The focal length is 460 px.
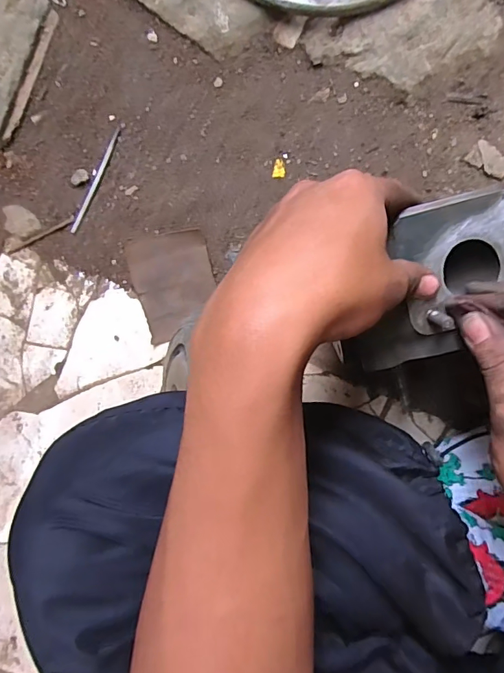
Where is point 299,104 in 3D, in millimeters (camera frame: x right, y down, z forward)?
(45, -221, 441)

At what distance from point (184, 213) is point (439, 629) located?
390 millimetres

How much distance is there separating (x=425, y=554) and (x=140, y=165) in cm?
40.3

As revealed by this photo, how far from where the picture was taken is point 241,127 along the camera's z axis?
44.2cm

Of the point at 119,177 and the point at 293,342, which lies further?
the point at 119,177

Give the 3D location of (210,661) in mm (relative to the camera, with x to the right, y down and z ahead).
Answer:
(-17, 132, 189)

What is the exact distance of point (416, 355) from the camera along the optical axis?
297 millimetres

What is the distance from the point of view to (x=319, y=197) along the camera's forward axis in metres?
0.22

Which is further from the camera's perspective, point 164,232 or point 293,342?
point 164,232

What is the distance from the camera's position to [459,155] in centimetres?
43.8

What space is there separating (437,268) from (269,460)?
0.540 ft

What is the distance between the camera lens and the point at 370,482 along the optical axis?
0.30 meters

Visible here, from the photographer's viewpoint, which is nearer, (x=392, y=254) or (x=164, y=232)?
(x=392, y=254)

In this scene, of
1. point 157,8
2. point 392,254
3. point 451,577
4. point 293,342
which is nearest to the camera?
point 293,342

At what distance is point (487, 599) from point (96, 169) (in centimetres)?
48.6

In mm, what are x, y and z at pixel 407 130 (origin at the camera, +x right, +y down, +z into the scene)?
(149, -196, 443)

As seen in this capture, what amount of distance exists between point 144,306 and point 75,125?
182mm

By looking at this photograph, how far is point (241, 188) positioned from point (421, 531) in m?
0.33

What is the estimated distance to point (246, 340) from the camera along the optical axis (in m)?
0.18

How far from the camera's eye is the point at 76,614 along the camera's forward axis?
8.90 inches

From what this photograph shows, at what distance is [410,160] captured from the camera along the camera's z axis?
44.3 centimetres

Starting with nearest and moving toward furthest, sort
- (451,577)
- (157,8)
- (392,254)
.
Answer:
(392,254), (451,577), (157,8)

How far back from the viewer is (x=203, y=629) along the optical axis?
18.9 cm
